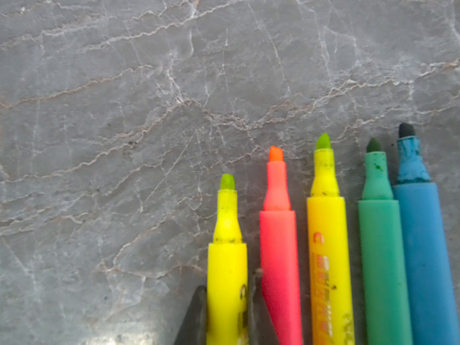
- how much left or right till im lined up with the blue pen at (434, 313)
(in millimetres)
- right: 79mm
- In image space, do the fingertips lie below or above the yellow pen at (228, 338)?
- above
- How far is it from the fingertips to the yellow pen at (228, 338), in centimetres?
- about 1.5cm
